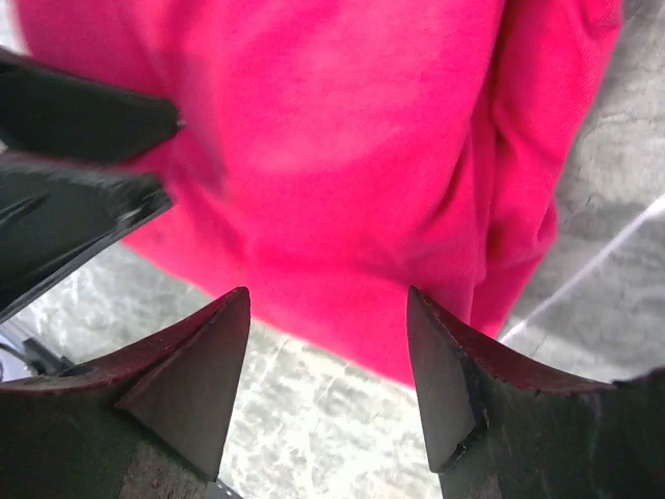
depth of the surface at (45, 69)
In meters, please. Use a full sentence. Measured from the camera, the surface at (45, 69) is 0.169m away.
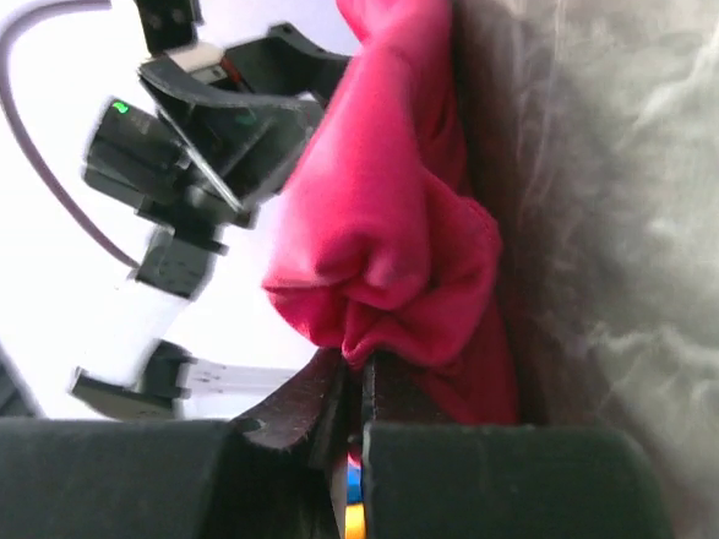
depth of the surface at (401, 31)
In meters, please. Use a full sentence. Measured from the camera, the surface at (401, 31) is 0.139m away.
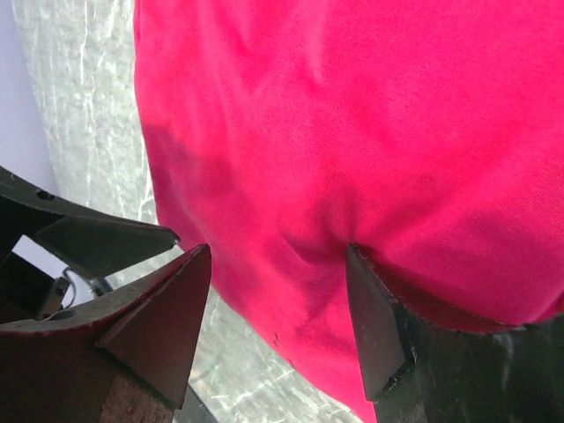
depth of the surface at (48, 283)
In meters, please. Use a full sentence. Measured from the camera, the surface at (48, 283) is 0.229m away.
